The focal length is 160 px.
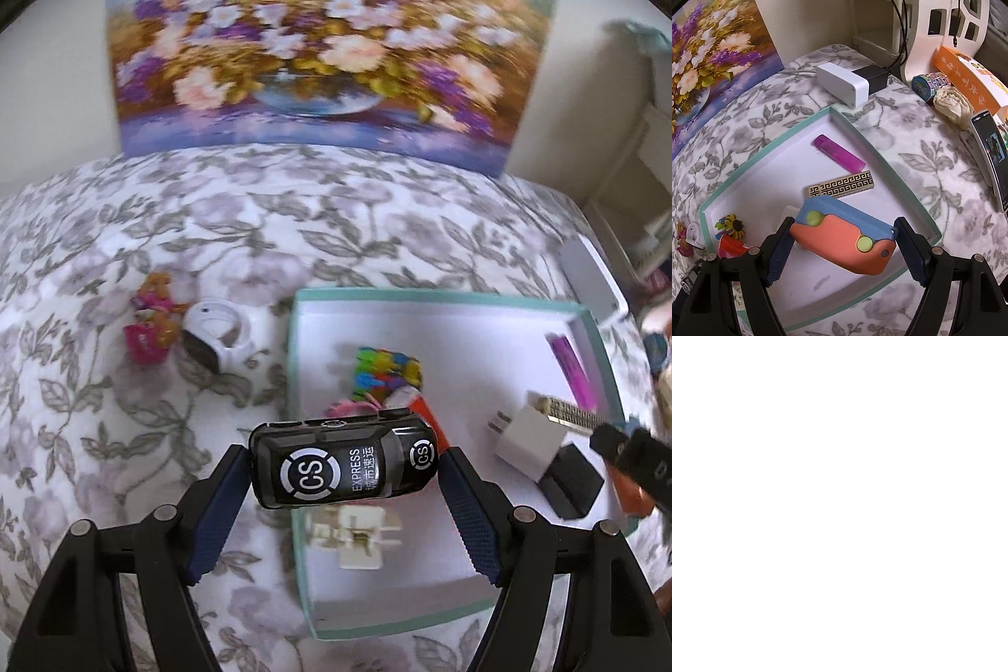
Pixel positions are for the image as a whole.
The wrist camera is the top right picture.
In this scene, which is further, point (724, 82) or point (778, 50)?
point (778, 50)

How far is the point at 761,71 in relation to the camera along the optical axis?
32.1 centimetres

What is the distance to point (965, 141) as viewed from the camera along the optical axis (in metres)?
0.212

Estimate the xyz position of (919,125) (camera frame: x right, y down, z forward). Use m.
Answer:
(0.128, -0.070, 0.229)

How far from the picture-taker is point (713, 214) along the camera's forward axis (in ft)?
0.694

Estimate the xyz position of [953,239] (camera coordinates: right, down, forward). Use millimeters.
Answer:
(150, 93, 154)

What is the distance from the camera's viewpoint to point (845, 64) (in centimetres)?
32.1

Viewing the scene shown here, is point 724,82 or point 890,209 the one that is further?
point 724,82

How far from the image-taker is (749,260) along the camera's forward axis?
6.1cm

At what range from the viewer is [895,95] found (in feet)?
0.856

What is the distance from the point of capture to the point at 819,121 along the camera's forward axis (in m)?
0.236

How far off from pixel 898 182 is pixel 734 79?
44.1 cm

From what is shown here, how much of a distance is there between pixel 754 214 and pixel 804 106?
8.01 inches

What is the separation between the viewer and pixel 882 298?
0.459 ft

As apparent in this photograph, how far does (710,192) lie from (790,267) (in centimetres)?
21.3

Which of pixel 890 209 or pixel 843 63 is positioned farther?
pixel 843 63

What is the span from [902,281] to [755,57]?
20.68 inches
